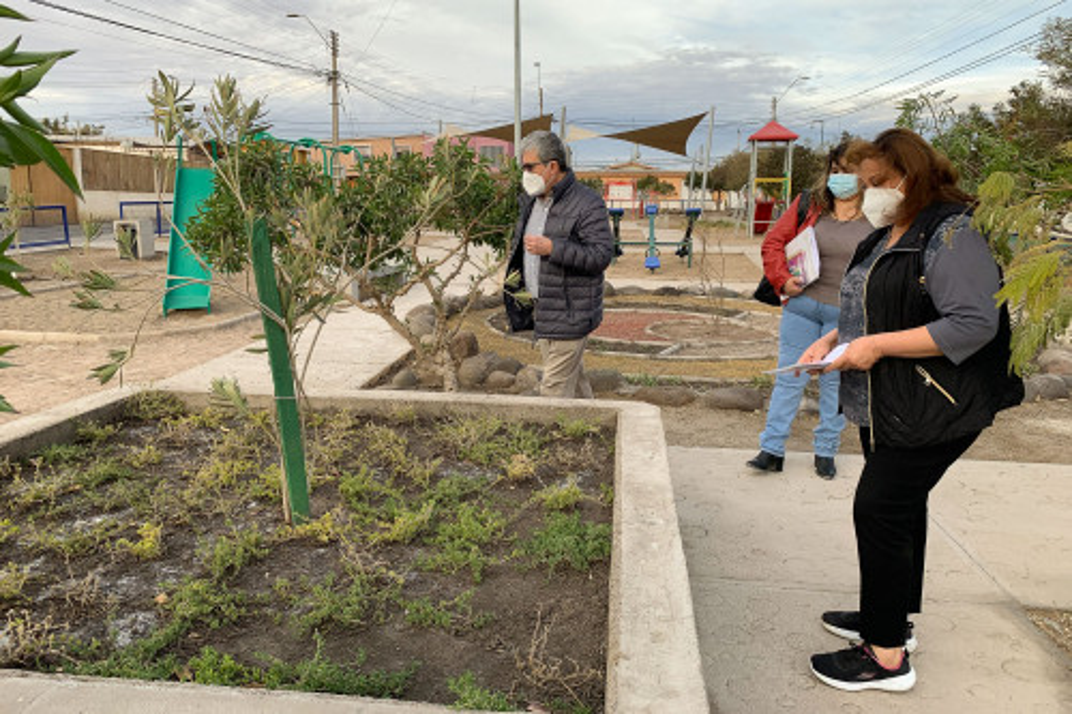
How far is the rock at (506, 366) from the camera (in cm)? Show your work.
Edge pixels: (495, 360), (524, 366)
Physical span: about 24.4 cm
Span in the image = sqrt((524 - 495)^2 + (366 - 360)^2) = 30 px
Focal length: about 820 px
Distance = focal length * physical span / span in the image = 820 * 24.4 / 30 = 666.9 cm
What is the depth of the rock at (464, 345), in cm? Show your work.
Edge pixels: (450, 352), (477, 339)
Physical span: about 27.3 cm
Span in the image = sqrt((477 - 450)^2 + (352 - 339)^2) = 30 px
Distance = focal length * physical span / span in the image = 820 * 27.3 / 30 = 746.2 cm
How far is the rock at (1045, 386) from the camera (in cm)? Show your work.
Edge pixels: (1024, 390), (1071, 387)
Physical span: about 37.7 cm
Span in the image = sqrt((1071 - 1024)^2 + (390 - 387)^2) = 47 px
Distance = focal length * physical span / span in the image = 820 * 37.7 / 47 = 657.7 cm
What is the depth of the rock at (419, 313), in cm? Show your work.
Edge pixels: (404, 319), (435, 313)
Physical span: about 35.3 cm
Span in the image = sqrt((435 - 404)^2 + (319 - 313)^2) = 32 px
Distance = focal length * physical span / span in the image = 820 * 35.3 / 32 = 904.6 cm
